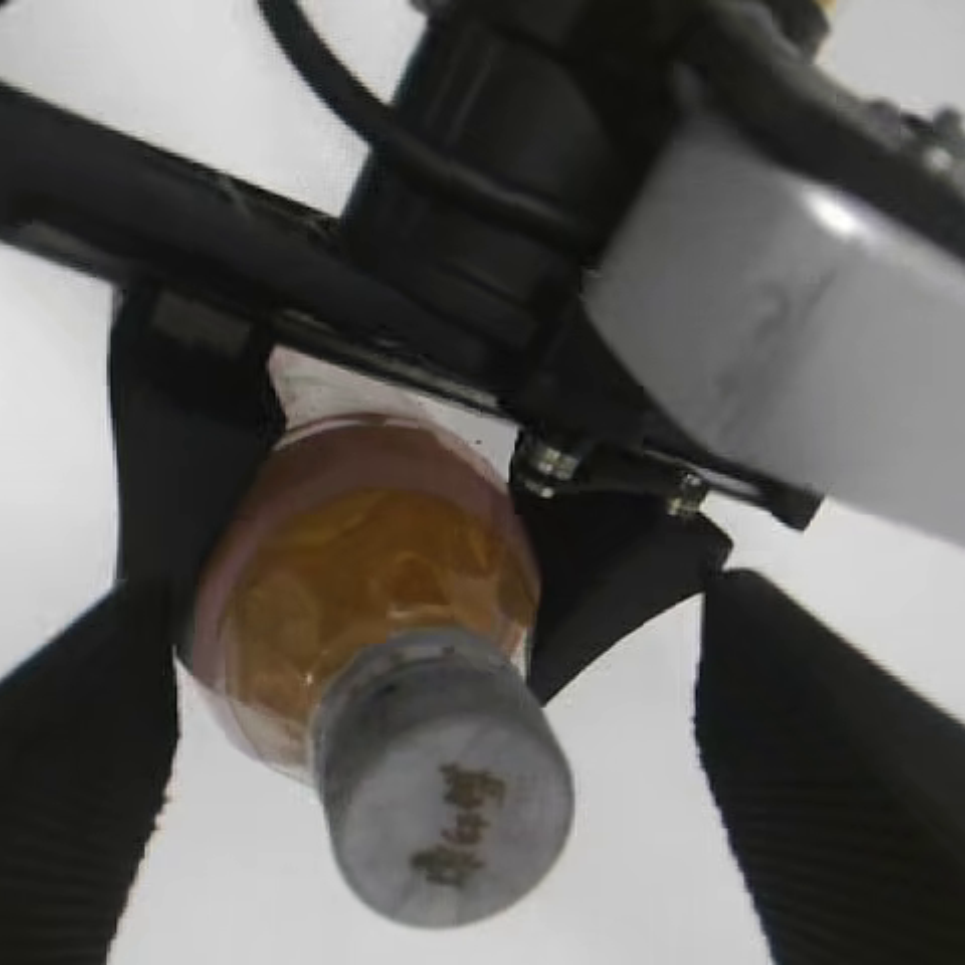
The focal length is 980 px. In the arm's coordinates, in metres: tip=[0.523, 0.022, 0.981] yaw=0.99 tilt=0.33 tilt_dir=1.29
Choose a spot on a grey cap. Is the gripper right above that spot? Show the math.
Grey cap: pixel (443, 775)
Spot straight below the gripper: (446, 652)
Error right in the picture ≈ -0.005 m
Error up in the picture ≈ -0.008 m
Picture right, in the arm's axes = (cos(yaw), sin(yaw)) = (cos(0.99), sin(0.99)) = (0.549, 0.836)
Picture up, in the arm's axes = (-sin(yaw), cos(yaw)) = (-0.836, 0.549)
Move = error right × picture right + error up × picture up = -0.005 × (0.549, 0.836) + (-0.008) × (-0.836, 0.549) = (0.004, -0.009) m
Goal = tip + move = (0.523, 0.022) + (0.004, -0.009) = (0.527, 0.013) m
Distance to move = √(0.004² + (-0.009)²) = 0.010 m
Lined up (within 0.02 m)? 0.010 < 0.02, so yes
